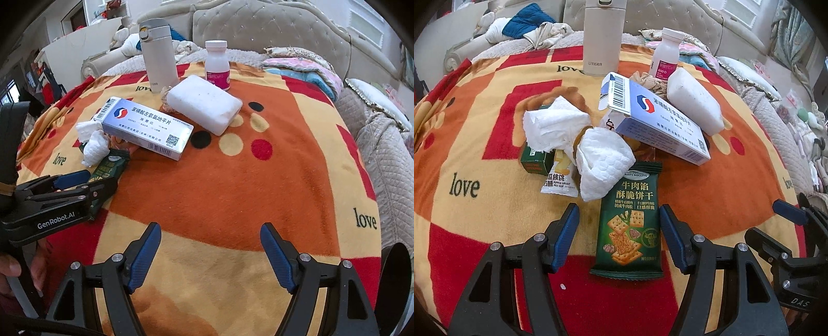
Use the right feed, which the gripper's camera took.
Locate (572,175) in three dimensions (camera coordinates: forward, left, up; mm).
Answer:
(120, 36, -5)

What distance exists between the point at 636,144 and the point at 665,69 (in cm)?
20.3

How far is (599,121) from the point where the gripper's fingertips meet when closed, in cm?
10.1

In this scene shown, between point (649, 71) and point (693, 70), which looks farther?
point (693, 70)

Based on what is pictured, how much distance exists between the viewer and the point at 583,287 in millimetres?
88

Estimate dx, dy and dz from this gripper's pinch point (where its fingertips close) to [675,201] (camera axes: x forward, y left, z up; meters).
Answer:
(0.005, -0.051, 0.006)

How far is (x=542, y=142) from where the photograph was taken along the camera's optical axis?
0.102 meters

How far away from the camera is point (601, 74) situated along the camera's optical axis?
22.9 cm

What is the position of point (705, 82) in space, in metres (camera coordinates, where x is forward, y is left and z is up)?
(0.307, -0.212, 0.213)

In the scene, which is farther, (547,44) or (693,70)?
(547,44)

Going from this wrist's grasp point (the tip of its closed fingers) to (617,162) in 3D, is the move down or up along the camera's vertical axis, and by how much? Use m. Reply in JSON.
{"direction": "up", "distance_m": 0.039}

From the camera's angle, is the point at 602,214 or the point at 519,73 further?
the point at 519,73

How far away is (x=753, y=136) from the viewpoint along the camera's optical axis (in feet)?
0.691

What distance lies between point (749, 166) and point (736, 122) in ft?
0.331

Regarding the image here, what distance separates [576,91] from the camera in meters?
0.202

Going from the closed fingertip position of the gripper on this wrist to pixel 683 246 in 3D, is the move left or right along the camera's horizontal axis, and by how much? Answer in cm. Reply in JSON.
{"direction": "right", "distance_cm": 3.4}

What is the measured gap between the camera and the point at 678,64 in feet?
1.131

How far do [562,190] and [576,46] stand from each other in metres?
0.432

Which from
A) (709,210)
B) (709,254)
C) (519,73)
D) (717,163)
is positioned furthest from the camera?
(519,73)

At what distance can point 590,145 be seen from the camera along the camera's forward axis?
0.104 meters

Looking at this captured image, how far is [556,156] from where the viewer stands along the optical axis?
12.3 centimetres

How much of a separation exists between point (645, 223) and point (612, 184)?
38 mm

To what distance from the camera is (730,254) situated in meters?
0.062

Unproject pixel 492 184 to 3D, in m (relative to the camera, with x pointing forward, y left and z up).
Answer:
(0.118, 0.121, -0.015)

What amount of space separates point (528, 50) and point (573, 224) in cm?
117.1

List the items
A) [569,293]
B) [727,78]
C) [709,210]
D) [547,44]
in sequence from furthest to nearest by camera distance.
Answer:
1. [727,78]
2. [547,44]
3. [709,210]
4. [569,293]

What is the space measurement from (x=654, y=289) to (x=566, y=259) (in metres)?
0.070
